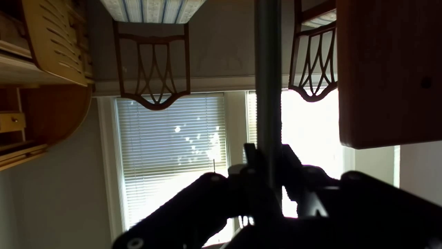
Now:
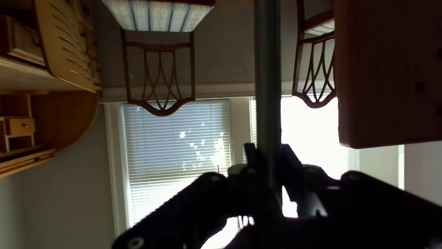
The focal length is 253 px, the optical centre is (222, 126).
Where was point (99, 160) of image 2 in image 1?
[93, 155]
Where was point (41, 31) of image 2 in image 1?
[27, 22]
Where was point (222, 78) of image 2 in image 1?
[218, 71]
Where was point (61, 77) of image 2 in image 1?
[49, 71]
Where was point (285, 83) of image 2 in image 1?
[281, 76]
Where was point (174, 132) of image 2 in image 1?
[169, 126]
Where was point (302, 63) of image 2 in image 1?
[298, 56]
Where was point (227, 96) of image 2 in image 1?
[223, 89]
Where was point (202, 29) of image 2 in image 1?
[197, 22]
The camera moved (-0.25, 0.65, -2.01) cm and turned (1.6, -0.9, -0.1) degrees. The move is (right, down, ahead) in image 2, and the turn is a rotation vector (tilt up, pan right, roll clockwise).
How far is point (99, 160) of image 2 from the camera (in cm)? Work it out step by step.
Same point in image 1: (93, 155)
Lens distortion: small
With the camera's turn undone = (93, 155) rotated by (-1.6, 0.9, 0.1) degrees = (97, 162)
Disparity in x = 97 - 99 = -2 px, too small to triangulate
Depth by eye ≈ 161.1 cm
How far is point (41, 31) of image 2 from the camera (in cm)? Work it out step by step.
Same point in image 1: (27, 22)
Lens distortion: small
With the camera's turn undone = (27, 22) rotated by (-1.6, 0.9, 0.1) degrees = (36, 31)
Disparity in x = 36 - 41 = -5 px, too small to triangulate
Depth by eye ≈ 78.1 cm
